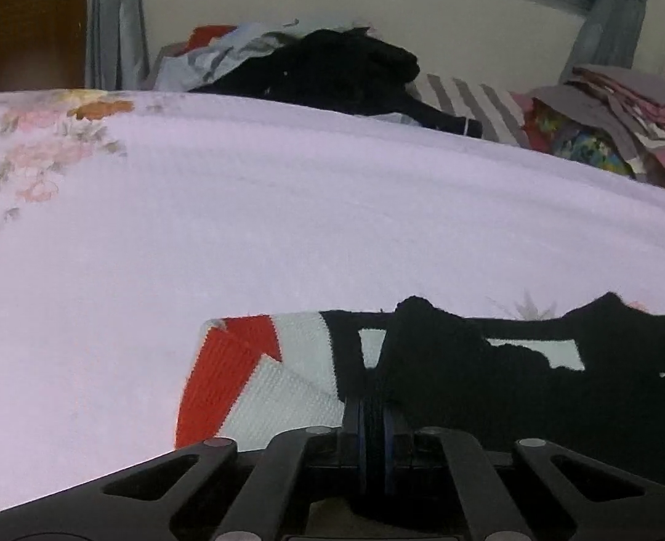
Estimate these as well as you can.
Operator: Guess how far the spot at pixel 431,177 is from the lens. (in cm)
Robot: 31.9 cm
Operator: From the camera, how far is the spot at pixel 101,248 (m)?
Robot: 0.230 m
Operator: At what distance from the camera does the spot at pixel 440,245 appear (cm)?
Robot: 26.1 cm
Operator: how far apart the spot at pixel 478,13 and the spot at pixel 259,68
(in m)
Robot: 0.965 m
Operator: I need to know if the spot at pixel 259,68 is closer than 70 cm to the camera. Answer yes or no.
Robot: No
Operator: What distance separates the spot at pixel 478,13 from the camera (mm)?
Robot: 1446 mm
